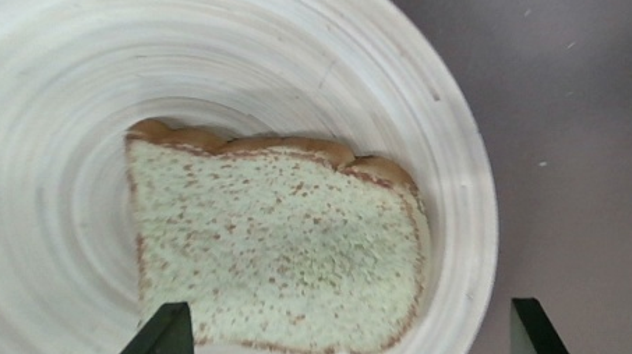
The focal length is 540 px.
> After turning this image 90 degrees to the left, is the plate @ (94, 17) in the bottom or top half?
bottom
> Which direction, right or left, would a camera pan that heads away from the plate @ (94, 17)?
right
